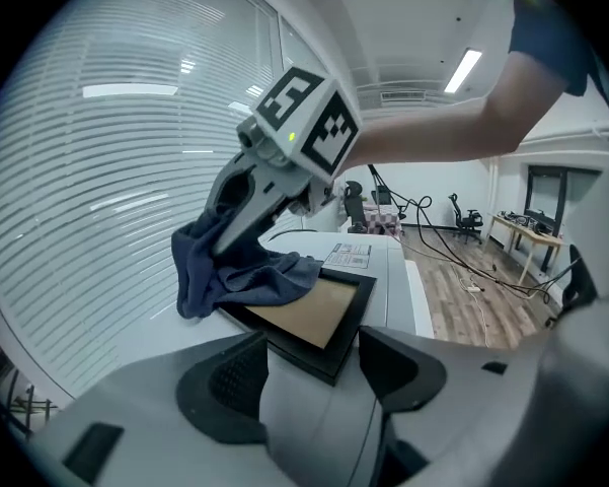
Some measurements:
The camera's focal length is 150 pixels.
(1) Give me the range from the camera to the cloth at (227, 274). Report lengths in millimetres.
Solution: 159 millimetres
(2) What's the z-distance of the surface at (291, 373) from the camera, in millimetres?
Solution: 89 millimetres
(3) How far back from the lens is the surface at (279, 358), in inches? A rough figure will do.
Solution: 4 inches
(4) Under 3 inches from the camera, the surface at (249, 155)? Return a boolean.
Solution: false
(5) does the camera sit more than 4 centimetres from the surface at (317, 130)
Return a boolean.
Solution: true
